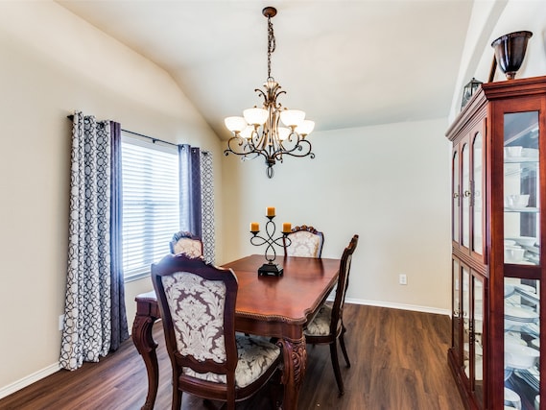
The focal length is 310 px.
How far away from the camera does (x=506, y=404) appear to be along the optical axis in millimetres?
1583

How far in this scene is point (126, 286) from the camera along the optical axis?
313 cm

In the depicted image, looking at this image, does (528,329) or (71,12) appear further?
(71,12)

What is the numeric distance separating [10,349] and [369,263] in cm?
371

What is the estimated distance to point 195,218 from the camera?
13.0ft

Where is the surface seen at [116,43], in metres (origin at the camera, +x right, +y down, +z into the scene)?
(-1.58, -1.63, 3.05)

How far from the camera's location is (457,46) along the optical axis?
287 centimetres

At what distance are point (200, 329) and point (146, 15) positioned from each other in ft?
8.80

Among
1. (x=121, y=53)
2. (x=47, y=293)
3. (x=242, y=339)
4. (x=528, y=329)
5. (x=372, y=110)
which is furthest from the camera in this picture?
(x=372, y=110)

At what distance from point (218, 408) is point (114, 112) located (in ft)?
9.06

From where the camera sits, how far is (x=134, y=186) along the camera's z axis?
3297mm

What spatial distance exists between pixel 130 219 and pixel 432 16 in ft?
11.2

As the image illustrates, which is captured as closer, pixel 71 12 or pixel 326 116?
pixel 71 12

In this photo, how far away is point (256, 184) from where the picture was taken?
468 cm

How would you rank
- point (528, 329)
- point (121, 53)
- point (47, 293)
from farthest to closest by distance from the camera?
point (121, 53)
point (47, 293)
point (528, 329)

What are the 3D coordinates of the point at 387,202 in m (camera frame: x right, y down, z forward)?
(1.47, -0.04, 3.97)

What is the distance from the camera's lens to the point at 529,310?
1532 millimetres

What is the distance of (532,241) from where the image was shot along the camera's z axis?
60.1 inches

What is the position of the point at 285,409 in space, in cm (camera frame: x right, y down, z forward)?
(6, 106, 158)

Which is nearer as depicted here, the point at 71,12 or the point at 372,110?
the point at 71,12

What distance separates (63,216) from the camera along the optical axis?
253 centimetres

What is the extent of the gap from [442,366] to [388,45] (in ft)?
9.46

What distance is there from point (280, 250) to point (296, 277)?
2012mm
